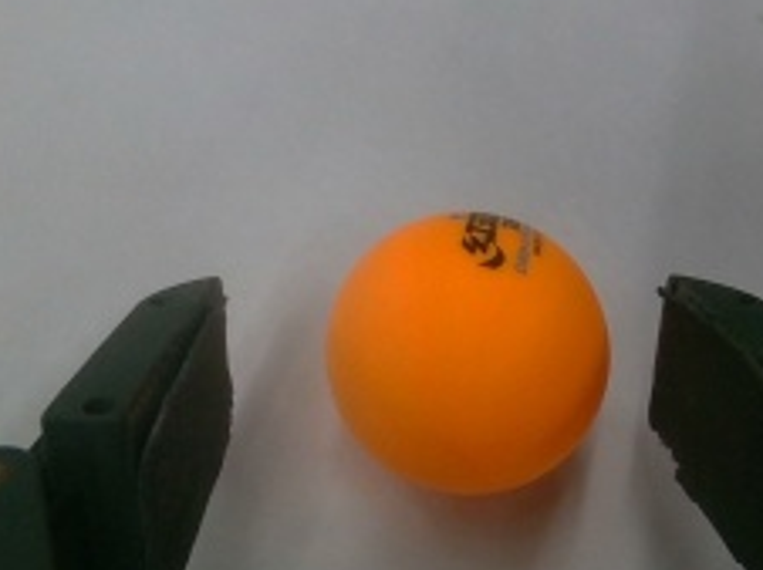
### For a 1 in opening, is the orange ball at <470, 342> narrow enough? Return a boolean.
False

